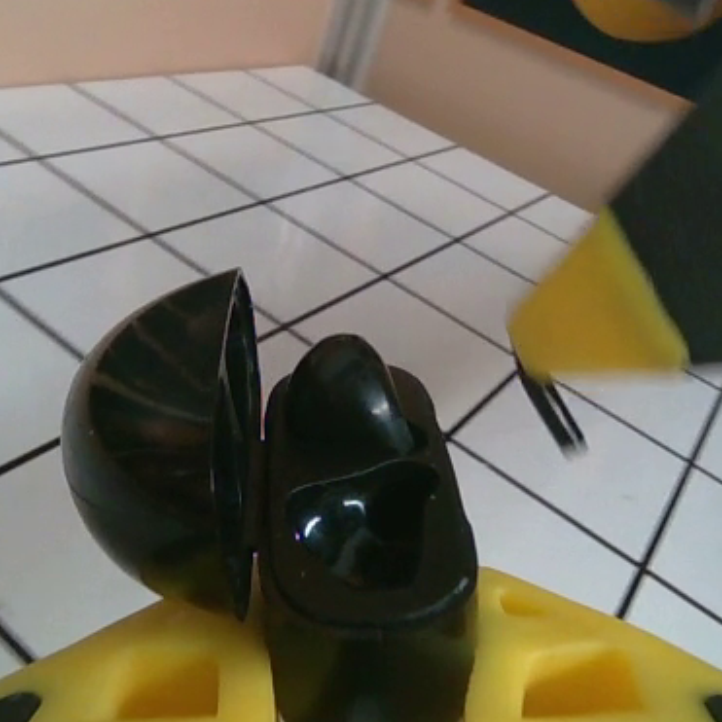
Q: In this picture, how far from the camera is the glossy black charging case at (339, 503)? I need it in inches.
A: Roughly 2.9 in from the viewpoint.
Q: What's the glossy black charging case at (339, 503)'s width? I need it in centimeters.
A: It measures about 4.5 cm.
